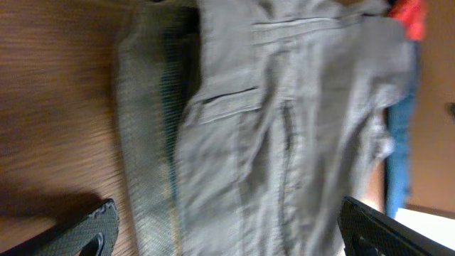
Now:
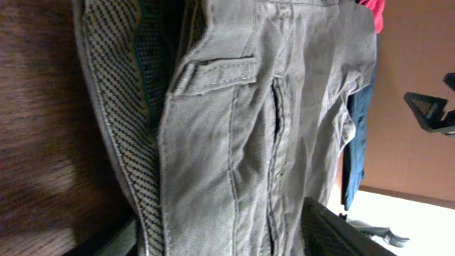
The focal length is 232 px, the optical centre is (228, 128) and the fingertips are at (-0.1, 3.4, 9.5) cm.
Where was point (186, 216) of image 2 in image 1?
[198, 217]
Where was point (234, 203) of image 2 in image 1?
[240, 210]
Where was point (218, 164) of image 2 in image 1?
[226, 176]
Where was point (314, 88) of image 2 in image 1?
[333, 105]
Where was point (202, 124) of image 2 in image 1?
[210, 145]
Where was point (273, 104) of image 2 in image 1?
[283, 124]
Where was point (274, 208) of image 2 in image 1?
[289, 218]
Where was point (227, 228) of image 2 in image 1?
[234, 230]
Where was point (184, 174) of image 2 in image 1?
[196, 183]
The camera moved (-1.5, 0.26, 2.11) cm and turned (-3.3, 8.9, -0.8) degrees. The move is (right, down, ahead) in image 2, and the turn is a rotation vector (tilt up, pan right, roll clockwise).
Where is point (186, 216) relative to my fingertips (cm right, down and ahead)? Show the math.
Match in image 1: (198, 217)
Lens distortion: small
Corrected for the turn = (198, 217) rotated by (3.3, -8.9, 0.8) degrees = (160, 204)
Parallax in x = 160 − 186 = -26 px
Pixels from centre = 160 − 228 = -68 px
Depth = (focal length × move right − pixels from centre × move ahead) ÷ parallax = (232 × (-1.5) − (-68) × 2.11) ÷ (-26) = (-348 − (-143.48)) ÷ (-26) = -204.52 ÷ (-26) = 7.9 cm
Right of the camera = (x − centre x) × depth ÷ focal length = (186 − 228) × 7.9 ÷ 232 = -1.4 cm
Down from the camera = (y − centre y) × depth ÷ focal length = (216 − 128) × 7.9 ÷ 232 = 3.0 cm
From the fingertips = (right, down, depth) − fingertips = (-1.4, 3.0, 7.9) − (-0.1, 3.4, 9.5) = (-1.3, -0.4, -1.6) cm
Would the fingertips close on that exact spot? maybe
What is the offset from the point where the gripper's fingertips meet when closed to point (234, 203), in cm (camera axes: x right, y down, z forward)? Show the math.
Match in image 1: (240, 210)
Lens distortion: small
Corrected for the turn = (240, 210) rotated by (3.3, -8.9, 0.8) degrees = (203, 195)
Parallax in x = 203 − 234 = -31 px
Pixels from centre = 203 − 228 = -25 px
Depth = (focal length × move right − pixels from centre × move ahead) ÷ parallax = (232 × (-1.5) − (-25) × 2.11) ÷ (-31) = (-348 − (-52.75)) ÷ (-31) = -295.25 ÷ (-31) = 9.5 cm
Right of the camera = (x − centre x) × depth ÷ focal length = (234 − 228) × 9.5 ÷ 232 = 0.2 cm
Down from the camera = (y − centre y) × depth ÷ focal length = (203 − 128) × 9.5 ÷ 232 = 3.1 cm
From the fingertips = (right, down, depth) − fingertips = (0.2, 3.1, 9.5) − (-0.1, 3.4, 9.5) = (0.3, -0.3, 0.0) cm
Would the fingertips close on that exact spot? yes
